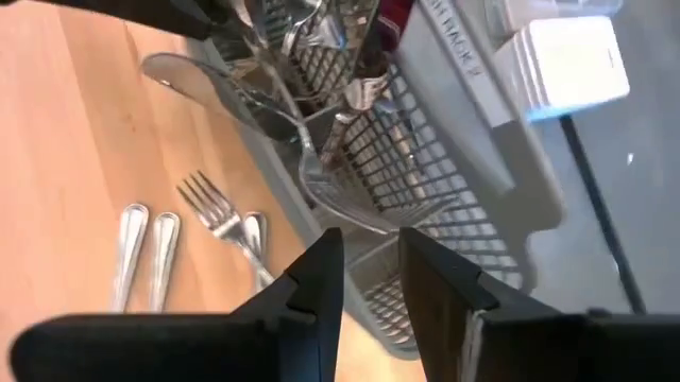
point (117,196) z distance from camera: 293 mm
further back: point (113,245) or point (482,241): Point (113,245)
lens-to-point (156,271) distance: 288 mm
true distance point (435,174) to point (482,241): 52 mm
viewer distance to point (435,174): 227 mm
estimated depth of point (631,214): 447 mm
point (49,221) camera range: 278 mm
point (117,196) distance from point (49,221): 53 mm
